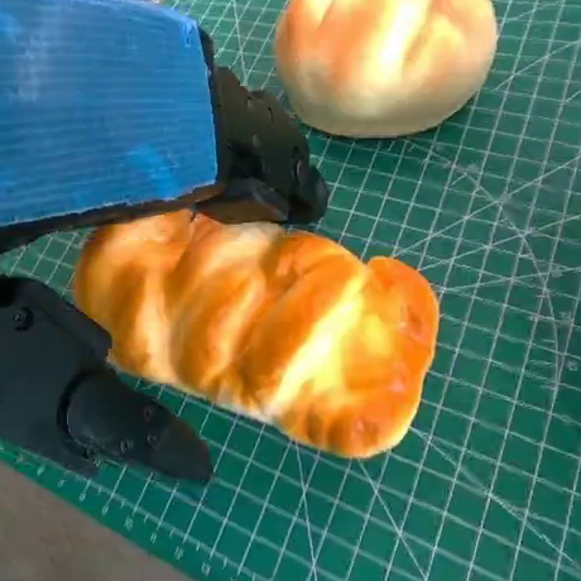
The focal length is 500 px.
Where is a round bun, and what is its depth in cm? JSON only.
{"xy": [384, 51], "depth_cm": 16.2}
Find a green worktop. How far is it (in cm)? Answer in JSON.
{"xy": [523, 393], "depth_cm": 14.9}
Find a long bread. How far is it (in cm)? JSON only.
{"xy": [258, 330], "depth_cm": 13.2}
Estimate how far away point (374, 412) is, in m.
0.122
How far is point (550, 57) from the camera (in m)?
0.193
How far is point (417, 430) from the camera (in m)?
0.152
